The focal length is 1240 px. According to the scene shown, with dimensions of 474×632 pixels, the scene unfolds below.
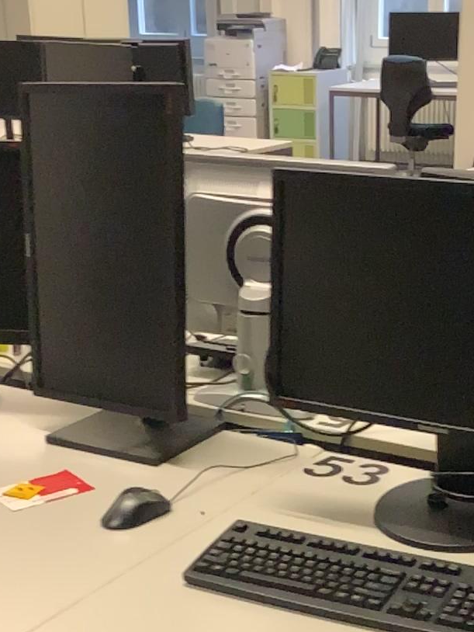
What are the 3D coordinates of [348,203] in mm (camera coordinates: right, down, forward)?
(161, -161, 1799)

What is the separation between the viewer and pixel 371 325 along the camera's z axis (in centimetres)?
181

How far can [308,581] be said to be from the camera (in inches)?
64.6

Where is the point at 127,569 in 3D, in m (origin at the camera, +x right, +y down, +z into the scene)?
(-0.16, 0.36, 1.74)

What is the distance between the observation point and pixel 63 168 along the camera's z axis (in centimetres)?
220

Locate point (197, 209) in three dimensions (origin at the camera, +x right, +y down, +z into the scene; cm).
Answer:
(-8, -21, 247)

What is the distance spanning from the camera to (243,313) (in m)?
2.51

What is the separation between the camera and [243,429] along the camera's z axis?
89.5 inches

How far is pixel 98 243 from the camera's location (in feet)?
7.17

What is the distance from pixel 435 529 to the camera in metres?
1.80

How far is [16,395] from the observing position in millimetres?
2462

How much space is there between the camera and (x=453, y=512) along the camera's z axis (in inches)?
73.0
